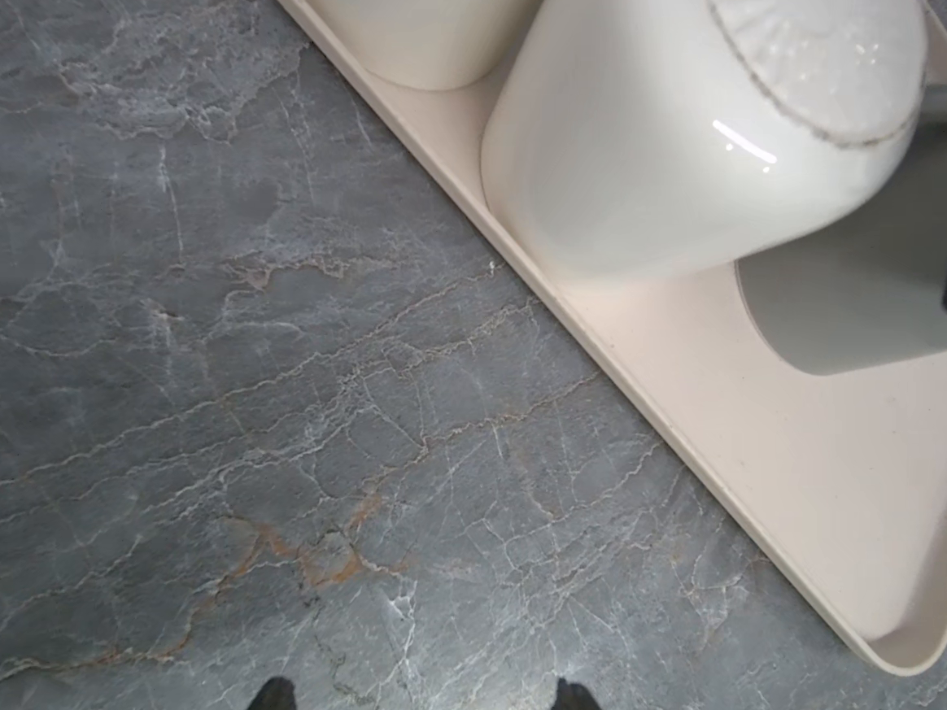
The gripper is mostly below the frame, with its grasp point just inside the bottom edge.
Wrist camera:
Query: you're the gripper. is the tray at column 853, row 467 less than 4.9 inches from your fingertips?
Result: No
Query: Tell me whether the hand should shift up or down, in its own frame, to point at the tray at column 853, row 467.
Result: Down
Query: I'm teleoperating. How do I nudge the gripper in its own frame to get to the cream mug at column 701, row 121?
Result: Right by 2.2 inches; up by 3.3 inches; forward by 2.4 inches
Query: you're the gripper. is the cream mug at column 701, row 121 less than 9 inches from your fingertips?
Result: Yes
